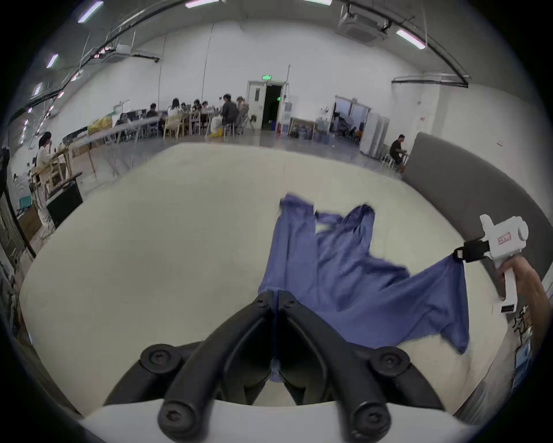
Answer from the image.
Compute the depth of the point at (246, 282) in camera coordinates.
approx. 27.7 centimeters
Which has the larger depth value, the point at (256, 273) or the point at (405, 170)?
the point at (405, 170)
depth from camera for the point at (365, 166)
approx. 400.6 centimeters
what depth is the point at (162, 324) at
approx. 18.4 centimeters
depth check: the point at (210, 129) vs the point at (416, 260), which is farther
the point at (210, 129)
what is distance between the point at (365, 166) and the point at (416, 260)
approx. 450.1 centimeters
